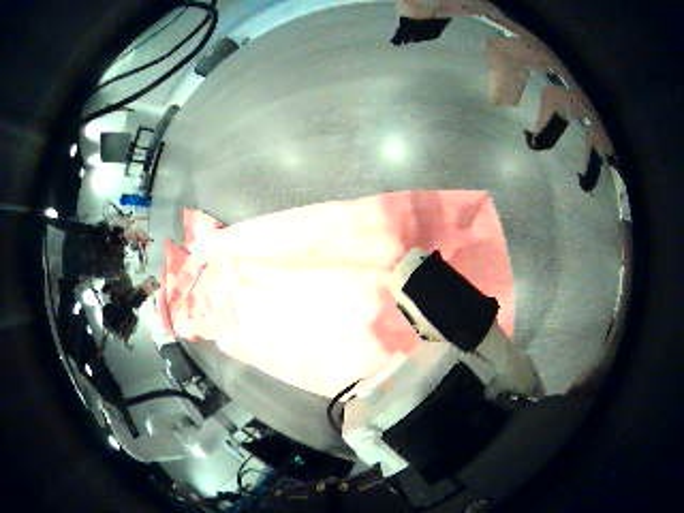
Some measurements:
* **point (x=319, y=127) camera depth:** 152 mm
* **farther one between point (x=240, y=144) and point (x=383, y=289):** point (x=240, y=144)
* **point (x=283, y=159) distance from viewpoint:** 171 mm
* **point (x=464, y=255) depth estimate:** 110 mm
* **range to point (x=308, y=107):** 155 mm
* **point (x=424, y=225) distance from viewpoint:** 121 mm
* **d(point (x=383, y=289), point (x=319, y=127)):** 184 mm
